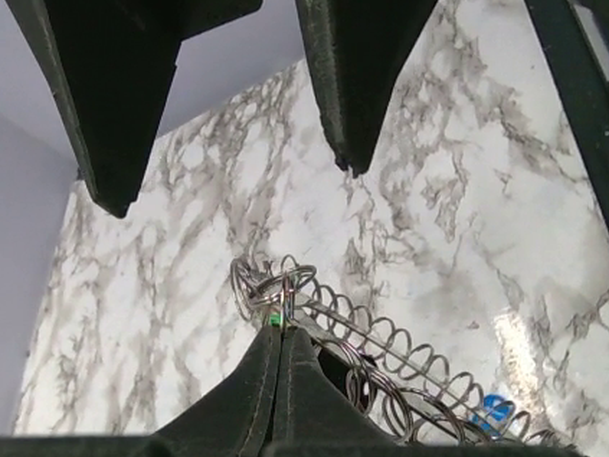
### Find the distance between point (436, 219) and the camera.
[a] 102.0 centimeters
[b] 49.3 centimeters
b

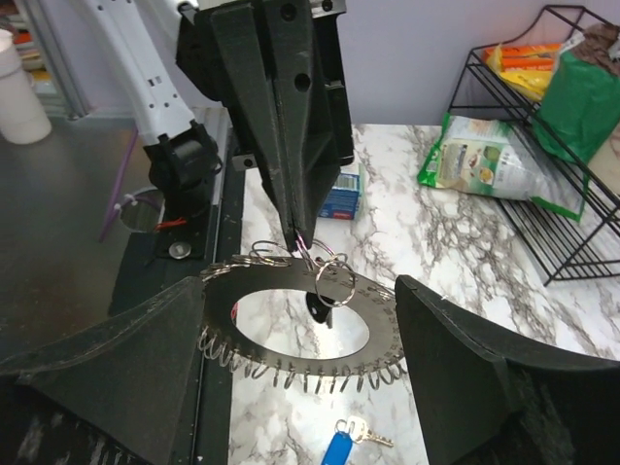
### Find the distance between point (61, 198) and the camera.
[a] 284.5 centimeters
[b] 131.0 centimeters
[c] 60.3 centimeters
c

